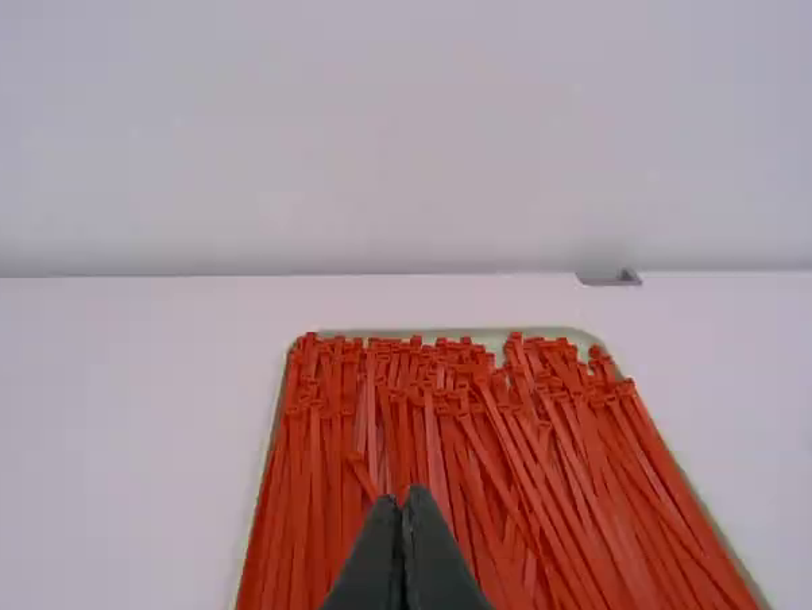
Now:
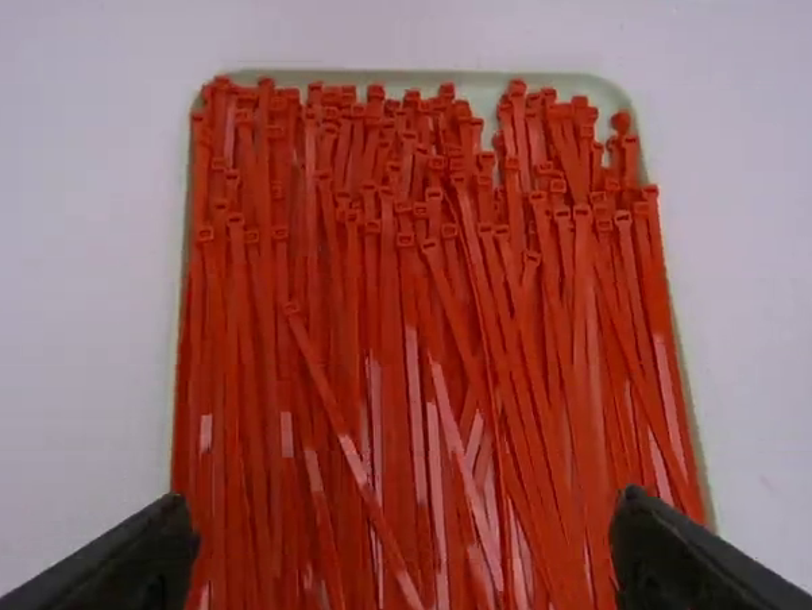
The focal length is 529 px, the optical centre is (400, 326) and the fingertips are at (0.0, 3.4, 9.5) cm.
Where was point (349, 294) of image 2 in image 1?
[401, 447]
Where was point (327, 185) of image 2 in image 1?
[382, 384]
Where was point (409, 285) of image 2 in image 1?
[448, 440]
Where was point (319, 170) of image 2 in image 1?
[377, 376]
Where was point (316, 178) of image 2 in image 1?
[375, 383]
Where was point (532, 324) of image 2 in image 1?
[554, 468]
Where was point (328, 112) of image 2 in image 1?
[383, 349]
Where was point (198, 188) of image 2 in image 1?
[290, 386]
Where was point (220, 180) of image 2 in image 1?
[305, 384]
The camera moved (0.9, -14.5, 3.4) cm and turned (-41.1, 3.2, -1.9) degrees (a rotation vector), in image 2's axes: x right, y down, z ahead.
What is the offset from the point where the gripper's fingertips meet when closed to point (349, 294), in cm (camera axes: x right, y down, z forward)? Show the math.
Match in image 1: (401, 447)
Lens distortion: small
Without the rotation = (401, 447) rotated by (41.1, -3.2, 1.9) degrees = (371, 41)
Shift in y = 41 - 294 = -253 px
Pixels from centre = 41 - 326 = -285 px
Depth = (focal length × move down - pixels from centre × move ahead) / shift = (529 × (-14.5) - (-285) × 3.4) / (-253) = (-7670.5 - (-969)) / (-253) = -6701.5 / (-253) = 26.5 cm
Right of the camera = (x - centre x) × depth / focal length = (349 - 400) × 26.5 / 529 = -2.6 cm
Down from the camera = (y - centre y) × depth / focal length = (294 - 326) × 26.5 / 529 = -1.6 cm
Offset = (right, down, depth) - fingertips = (-2.6, -1.6, 26.5) - (0.0, 3.4, 9.5) = (-2.6, -5.0, 17.0) cm
Is that point where the fingertips would close? no
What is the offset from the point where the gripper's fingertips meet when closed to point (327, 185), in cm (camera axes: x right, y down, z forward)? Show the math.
Match in image 1: (382, 384)
Lens distortion: small
Without the rotation = (382, 384) rotated by (41.1, -3.2, 1.9) degrees = (349, -44)
Shift in y = -44 - 185 = -229 px
Pixels from centre = -44 - 326 = -370 px
Depth = (focal length × move down - pixels from centre × move ahead) / shift = (529 × (-14.5) - (-370) × 3.4) / (-229) = (-7670.5 - (-1258)) / (-229) = -6412.5 / (-229) = 28.0 cm
Right of the camera = (x - centre x) × depth / focal length = (327 - 400) × 28.0 / 529 = -3.9 cm
Down from the camera = (y - centre y) × depth / focal length = (185 - 326) × 28.0 / 529 = -7.5 cm
Offset = (right, down, depth) - fingertips = (-3.9, -7.5, 28.0) - (0.0, 3.4, 9.5) = (-3.9, -10.9, 18.5) cm
Is that point where the fingertips would close? no
